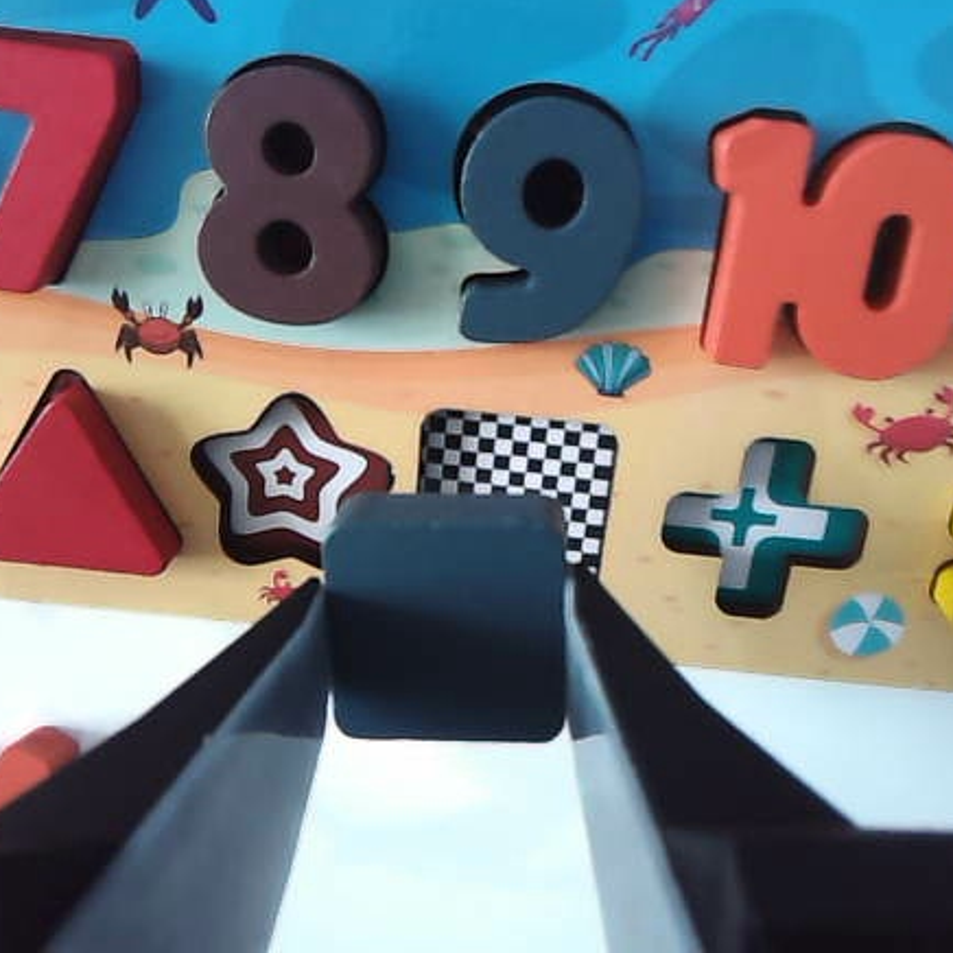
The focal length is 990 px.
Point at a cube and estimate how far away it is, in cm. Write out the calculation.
Location: (444, 613)
Opposite edges: (444, 495), (444, 739)
Span in the image = 739 - 495 = 244 px
True span: about 3.0 cm
Distance from the camera = focal length * true span / span in the image = 990 * 3.0 / 244 = 12.2 cm
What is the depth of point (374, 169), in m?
0.152
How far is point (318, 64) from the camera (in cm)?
15.2
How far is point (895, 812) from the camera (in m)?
0.195
